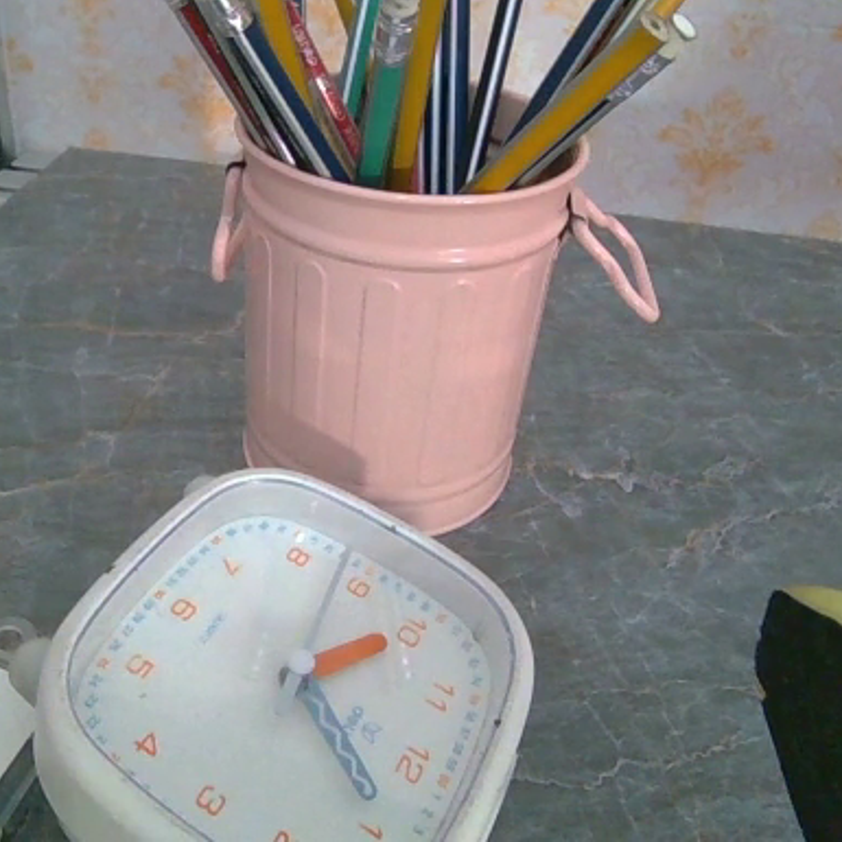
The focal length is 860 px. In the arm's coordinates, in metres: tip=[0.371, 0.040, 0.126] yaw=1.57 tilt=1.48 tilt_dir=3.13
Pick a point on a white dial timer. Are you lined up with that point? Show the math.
White dial timer: at (289, 668)
Where the gripper would land if lowered vertically: below the image
Error right in the image ≈ -0.003 m
Error up in the image ≈ 0.054 m
Image right, in the arm's axes = (cos(yaw), sin(yaw)) = (cos(1.57), sin(1.57)) = (0.001, 1.000)
Image up, in the arm's axes = (-sin(yaw), cos(yaw)) = (-1.000, 0.001)
Move = error right × image right + error up × image up = -0.003 × (0.001, 1.000) + 0.054 × (-1.000, 0.001) = (-0.054, -0.003) m
New position = tip + move = (0.371, 0.040) + (-0.054, -0.003) = (0.317, 0.037) m
Distance to move = √((-0.054)² + (-0.003)²) = 0.054 m
Lined up (within 0.02 m)? 0.054 ≥ 0.02, so no
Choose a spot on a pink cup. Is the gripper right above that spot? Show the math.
Pink cup: at (396, 305)
Where the gripper would land if lowered vertically: below the image
Error right in the image ≈ 0.018 m
Error up in the image ≈ 0.126 m
Image right, in the arm's axes = (cos(yaw), sin(yaw)) = (cos(1.57), sin(1.57)) = (0.001, 1.000)
Image up, in the arm's axes = (-sin(yaw), cos(yaw)) = (-1.000, 0.001)
Move = error right × image right + error up × image up = 0.018 × (0.001, 1.000) + 0.126 × (-1.000, 0.001) = (-0.126, 0.018) m
New position = tip + move = (0.371, 0.040) + (-0.126, 0.018) = (0.245, 0.058) m
Distance to move = √((-0.126)² + 0.018²) = 0.127 m
Lined up (within 0.02 m)? 0.127 ≥ 0.02, so no
